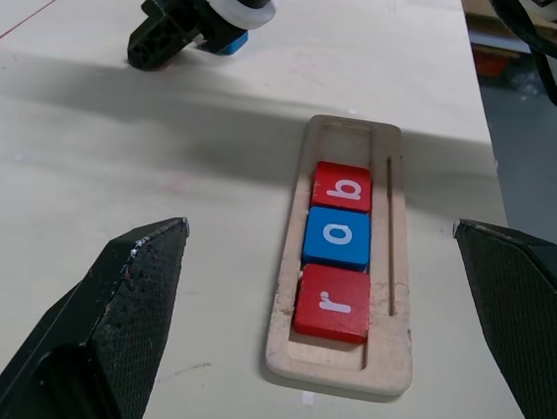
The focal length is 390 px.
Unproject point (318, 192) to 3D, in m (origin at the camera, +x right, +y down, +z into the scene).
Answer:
(0.022, -0.010, 0.215)

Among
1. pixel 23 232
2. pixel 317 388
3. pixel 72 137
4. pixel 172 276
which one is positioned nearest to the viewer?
pixel 172 276

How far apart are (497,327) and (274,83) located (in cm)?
25.3

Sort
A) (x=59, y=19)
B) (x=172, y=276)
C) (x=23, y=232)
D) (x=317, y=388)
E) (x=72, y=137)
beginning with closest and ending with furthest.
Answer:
(x=172, y=276), (x=317, y=388), (x=23, y=232), (x=72, y=137), (x=59, y=19)

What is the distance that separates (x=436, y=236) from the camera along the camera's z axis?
0.213 m

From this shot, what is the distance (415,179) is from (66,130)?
22.4 cm

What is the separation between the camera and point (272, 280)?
0.192 metres

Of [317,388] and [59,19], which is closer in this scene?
[317,388]

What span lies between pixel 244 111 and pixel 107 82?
10.5 centimetres

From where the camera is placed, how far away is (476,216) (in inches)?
8.78

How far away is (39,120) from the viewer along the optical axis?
257 mm

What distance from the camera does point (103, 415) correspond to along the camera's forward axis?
6.4cm

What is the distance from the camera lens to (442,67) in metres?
0.335

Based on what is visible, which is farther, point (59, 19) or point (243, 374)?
point (59, 19)

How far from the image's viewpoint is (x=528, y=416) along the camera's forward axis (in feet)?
0.234

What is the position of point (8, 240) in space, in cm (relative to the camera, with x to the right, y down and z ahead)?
(-13.7, 1.6, 20.1)

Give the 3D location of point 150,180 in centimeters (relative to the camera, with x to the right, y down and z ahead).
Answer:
(-7.5, -1.7, 22.9)

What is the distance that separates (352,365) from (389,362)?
1.6cm

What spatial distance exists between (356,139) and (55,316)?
22.3 centimetres

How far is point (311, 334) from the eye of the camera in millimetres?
171

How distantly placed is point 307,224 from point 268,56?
184 millimetres

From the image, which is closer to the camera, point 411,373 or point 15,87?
point 411,373

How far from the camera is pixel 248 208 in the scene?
220mm
